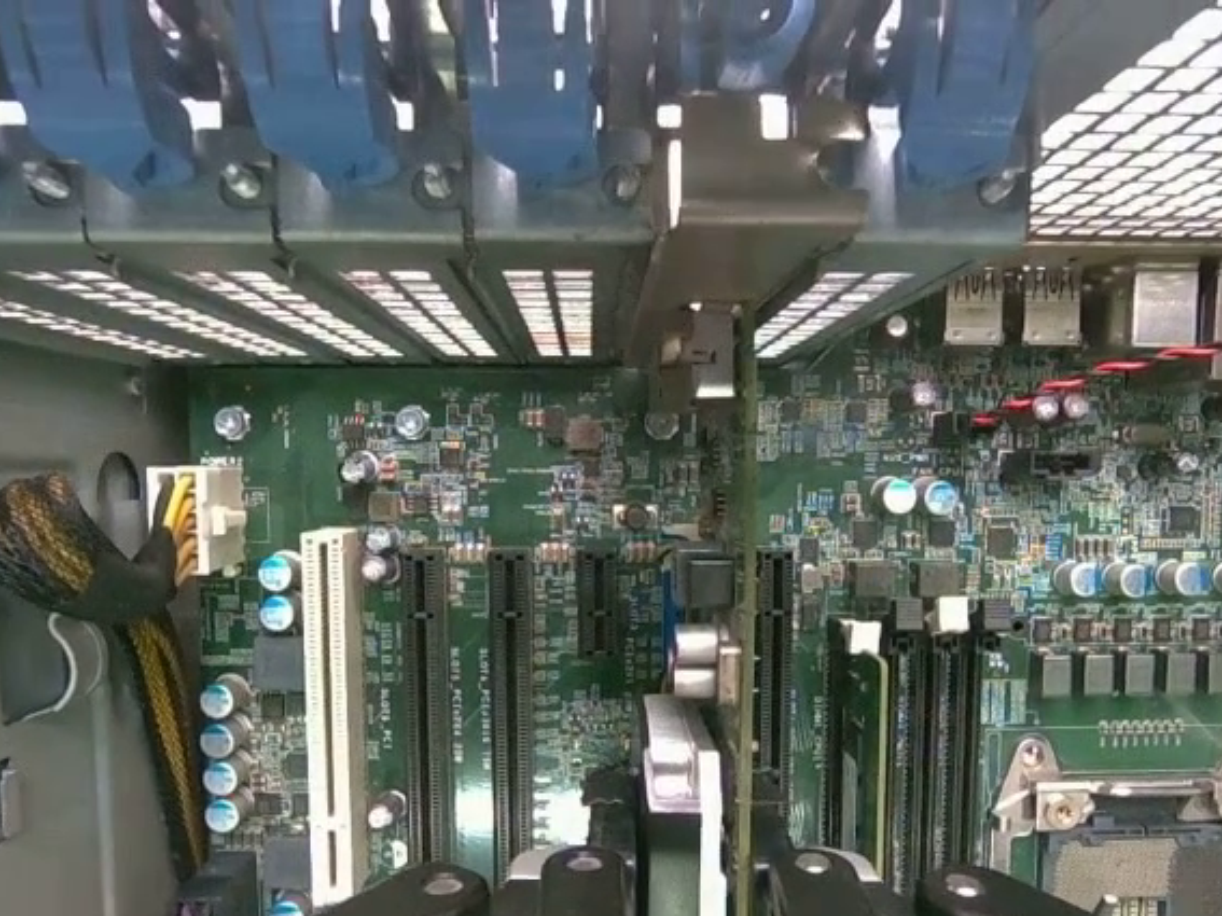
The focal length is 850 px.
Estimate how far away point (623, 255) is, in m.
0.10
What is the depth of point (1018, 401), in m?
0.18
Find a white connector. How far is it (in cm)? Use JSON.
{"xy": [216, 486], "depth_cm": 18.2}
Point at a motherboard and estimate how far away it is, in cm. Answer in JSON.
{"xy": [1054, 593], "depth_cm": 20.8}
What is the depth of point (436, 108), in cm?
8.8
